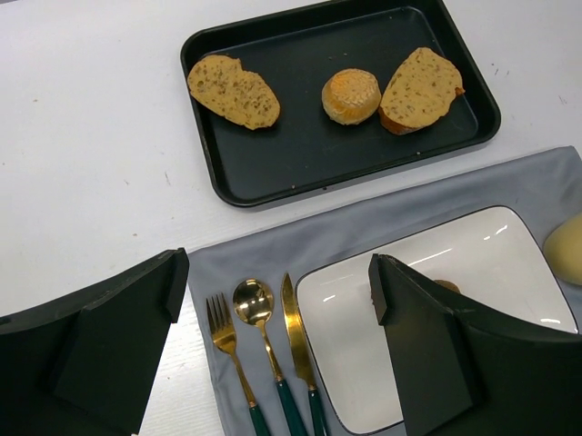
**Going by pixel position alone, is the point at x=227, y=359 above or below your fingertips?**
The point at x=227, y=359 appears below the fingertips in the photo.

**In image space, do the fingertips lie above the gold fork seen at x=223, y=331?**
Yes.

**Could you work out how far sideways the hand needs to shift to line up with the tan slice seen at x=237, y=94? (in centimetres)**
Maybe 5.7 cm left.

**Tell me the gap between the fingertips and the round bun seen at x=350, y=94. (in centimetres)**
The fingertips are 30.3 cm from the round bun seen at x=350, y=94.

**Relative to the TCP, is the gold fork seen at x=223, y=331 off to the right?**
no

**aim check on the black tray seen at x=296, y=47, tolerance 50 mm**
no

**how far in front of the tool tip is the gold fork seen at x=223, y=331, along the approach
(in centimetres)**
I'd say 5.9 cm.

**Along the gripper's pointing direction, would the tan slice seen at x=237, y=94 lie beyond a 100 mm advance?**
yes

